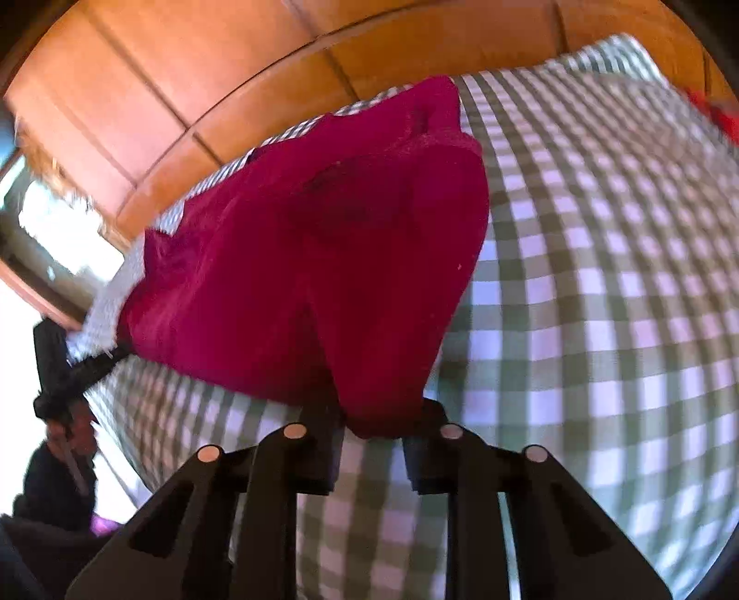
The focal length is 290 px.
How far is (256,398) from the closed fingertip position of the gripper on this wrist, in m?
0.082

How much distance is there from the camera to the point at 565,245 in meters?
0.131

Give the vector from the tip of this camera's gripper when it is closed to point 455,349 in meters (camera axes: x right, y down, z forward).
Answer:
(0.042, -0.017, 0.003)

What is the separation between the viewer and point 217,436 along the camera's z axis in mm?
162

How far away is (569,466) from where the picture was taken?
0.265 feet

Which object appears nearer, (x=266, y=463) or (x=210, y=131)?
(x=266, y=463)

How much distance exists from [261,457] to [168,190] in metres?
0.962

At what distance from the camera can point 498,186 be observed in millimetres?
173

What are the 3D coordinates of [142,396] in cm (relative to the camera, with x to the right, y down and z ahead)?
(-24.8, 9.7, 23.3)

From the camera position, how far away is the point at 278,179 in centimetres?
26.6

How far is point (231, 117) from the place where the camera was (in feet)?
1.555

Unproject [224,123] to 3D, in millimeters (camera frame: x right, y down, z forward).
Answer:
(-320, -423, 485)

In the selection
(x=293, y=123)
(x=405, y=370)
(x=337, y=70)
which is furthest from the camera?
(x=293, y=123)

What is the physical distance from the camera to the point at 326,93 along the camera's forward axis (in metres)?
0.414

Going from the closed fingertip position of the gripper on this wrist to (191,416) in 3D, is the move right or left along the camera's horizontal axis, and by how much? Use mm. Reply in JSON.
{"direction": "left", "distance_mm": 137}

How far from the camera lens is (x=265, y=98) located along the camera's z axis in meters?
0.432

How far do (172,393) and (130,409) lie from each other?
0.368 feet

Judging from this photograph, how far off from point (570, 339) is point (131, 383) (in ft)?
1.399

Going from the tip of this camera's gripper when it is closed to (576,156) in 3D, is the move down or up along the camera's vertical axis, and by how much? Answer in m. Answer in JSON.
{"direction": "up", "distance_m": 0.160}

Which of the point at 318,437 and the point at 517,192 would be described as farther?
the point at 517,192

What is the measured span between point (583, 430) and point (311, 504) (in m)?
0.133

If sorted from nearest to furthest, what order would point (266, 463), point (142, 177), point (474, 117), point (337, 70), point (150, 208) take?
point (266, 463) → point (474, 117) → point (337, 70) → point (142, 177) → point (150, 208)

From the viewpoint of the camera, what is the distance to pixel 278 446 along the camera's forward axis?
7.1cm

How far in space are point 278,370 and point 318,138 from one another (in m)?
0.260

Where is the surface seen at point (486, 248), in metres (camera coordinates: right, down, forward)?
(0.071, -0.036, 0.153)

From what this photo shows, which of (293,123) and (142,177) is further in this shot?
(142,177)

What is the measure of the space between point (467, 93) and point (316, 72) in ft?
0.955
